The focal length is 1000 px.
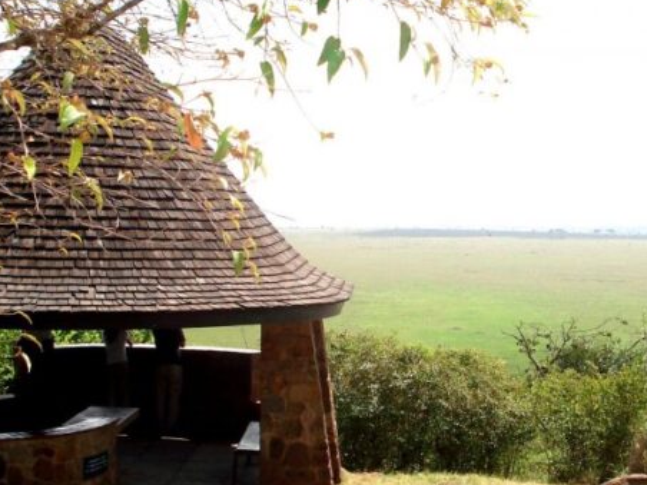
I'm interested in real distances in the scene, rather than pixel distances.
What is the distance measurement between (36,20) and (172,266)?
14.0 ft

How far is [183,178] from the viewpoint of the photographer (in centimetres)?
929

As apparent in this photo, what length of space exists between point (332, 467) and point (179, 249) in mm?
3298

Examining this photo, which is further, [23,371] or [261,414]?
[23,371]

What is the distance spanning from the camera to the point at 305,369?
8997 millimetres

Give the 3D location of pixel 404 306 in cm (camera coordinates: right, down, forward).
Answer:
(454, 361, 5585)

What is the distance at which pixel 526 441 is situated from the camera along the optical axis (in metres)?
13.7

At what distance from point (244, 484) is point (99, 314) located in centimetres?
273

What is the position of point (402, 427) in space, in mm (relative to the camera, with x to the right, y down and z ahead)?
(1065, 2479, 13323)

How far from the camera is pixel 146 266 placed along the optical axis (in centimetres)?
850

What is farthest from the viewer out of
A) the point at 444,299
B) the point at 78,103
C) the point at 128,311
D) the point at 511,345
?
the point at 444,299

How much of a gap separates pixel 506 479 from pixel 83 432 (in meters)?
5.18

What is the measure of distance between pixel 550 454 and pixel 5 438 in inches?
329

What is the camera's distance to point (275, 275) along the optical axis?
29.8 ft

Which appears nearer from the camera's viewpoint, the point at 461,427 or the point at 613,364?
the point at 461,427

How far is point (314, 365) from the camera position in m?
9.04

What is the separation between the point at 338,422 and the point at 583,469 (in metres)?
3.41

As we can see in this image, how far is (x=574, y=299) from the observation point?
66.1 meters

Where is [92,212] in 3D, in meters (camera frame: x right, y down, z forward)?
(-1.96, -0.25, 8.77)

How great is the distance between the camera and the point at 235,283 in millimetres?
8611

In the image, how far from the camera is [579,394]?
1355cm

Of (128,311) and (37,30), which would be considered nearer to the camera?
(37,30)

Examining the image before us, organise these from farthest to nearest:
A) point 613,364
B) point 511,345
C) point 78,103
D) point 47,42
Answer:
1. point 511,345
2. point 613,364
3. point 47,42
4. point 78,103
